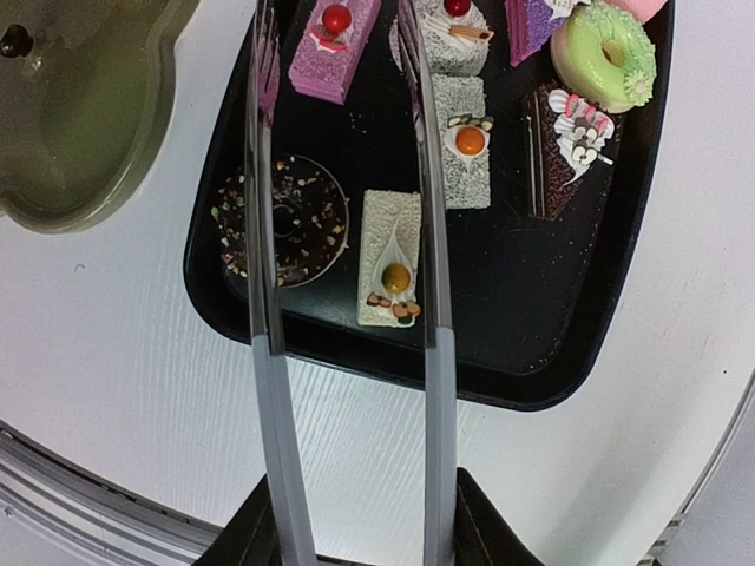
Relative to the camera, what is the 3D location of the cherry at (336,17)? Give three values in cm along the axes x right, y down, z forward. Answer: (-1.5, -12.2, 15.8)
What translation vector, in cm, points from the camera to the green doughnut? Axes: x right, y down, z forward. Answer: (13.0, -13.1, 17.5)
